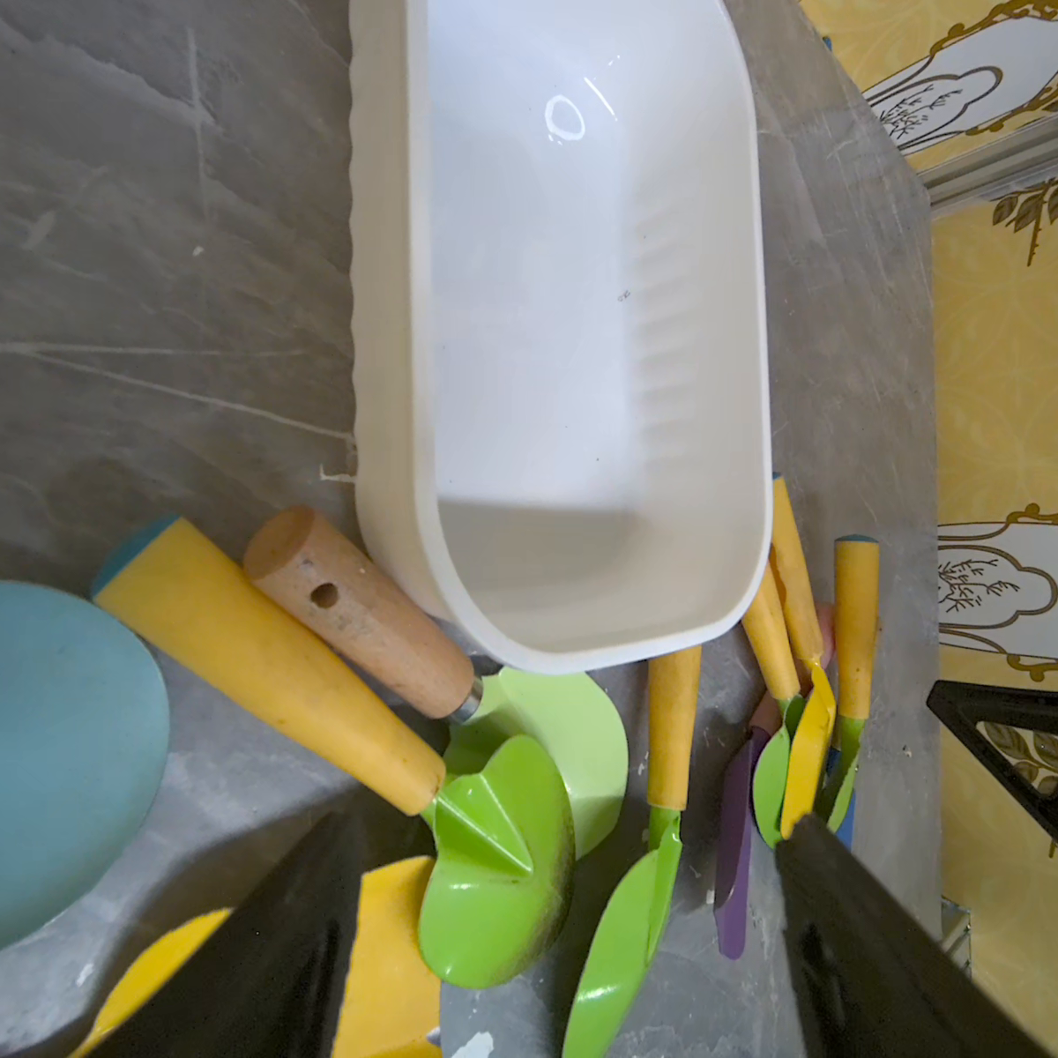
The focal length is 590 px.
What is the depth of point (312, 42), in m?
0.190
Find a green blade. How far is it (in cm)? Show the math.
Position in the image: (498, 890)
Edge pixels: (493, 986), (502, 745)
Span in the image = √((502 - 493)² + (986 - 745)²) = 241 px
True span ≈ 7.7 cm
Depth = focal length · true span / span in the image = 590 · 7.7 / 241 = 18.9 cm
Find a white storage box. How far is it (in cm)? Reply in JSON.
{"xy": [563, 482], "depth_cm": 25.0}
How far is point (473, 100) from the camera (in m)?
0.225
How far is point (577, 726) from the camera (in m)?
0.240
